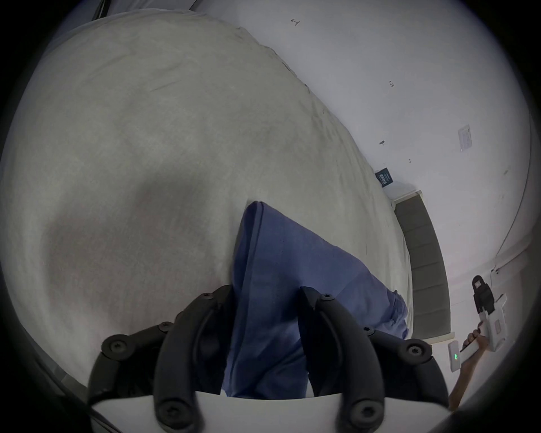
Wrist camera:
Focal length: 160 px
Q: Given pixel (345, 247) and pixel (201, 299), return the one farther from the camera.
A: pixel (345, 247)
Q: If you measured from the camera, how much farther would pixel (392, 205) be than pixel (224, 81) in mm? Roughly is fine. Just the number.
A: 942
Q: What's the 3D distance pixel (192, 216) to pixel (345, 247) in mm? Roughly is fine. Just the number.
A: 248
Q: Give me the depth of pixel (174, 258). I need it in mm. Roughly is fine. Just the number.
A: 98
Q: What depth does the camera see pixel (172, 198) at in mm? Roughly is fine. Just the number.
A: 108
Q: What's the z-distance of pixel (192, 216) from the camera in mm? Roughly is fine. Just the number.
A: 115
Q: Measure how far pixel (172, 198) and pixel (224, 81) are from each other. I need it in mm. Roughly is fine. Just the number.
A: 223
